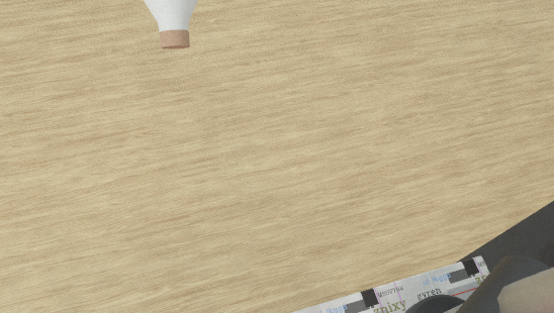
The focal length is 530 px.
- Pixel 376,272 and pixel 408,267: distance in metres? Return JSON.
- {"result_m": 0.09}
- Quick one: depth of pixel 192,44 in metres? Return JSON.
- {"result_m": 1.59}
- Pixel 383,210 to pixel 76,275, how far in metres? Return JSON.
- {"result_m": 0.79}
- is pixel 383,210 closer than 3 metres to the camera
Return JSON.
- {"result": true}
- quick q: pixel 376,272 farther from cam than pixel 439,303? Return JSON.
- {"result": true}
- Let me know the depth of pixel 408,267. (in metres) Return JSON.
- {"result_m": 1.36}
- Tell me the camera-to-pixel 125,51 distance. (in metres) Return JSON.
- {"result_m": 1.54}
